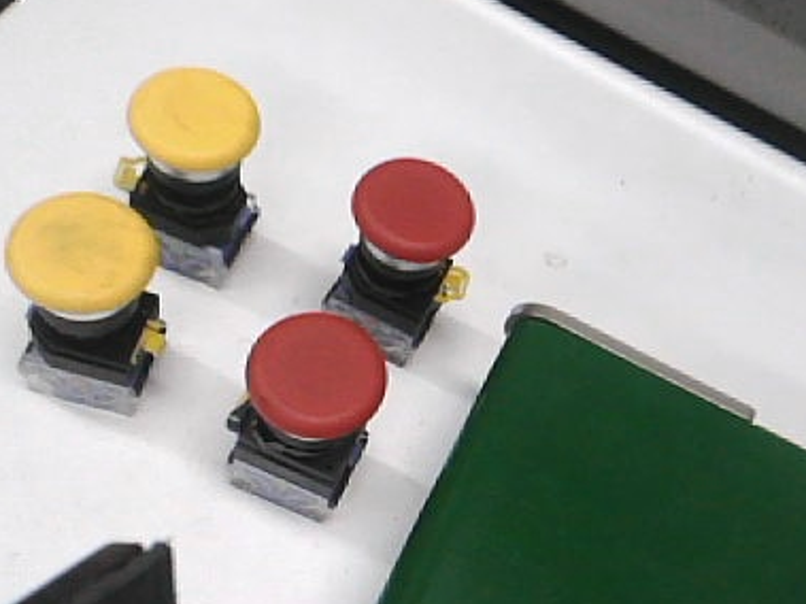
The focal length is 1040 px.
**Question:** In a left-right mirrored copy of the photo, which side of the red button at [317, 368] is the yellow button at [194, 120] on, right or left? Return JSON.
**Answer:** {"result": "right"}

**Question:** In a coordinate system for this image where y increases upward, would the red button at [317, 368] get a higher y value than the yellow button at [194, 120]? Return JSON.
**Answer:** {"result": "no"}

**Question:** Tapping the yellow button at [194, 120] on its left edge sends it which way, toward the centre or away from the centre of the image? Return JSON.
**Answer:** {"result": "toward the centre"}

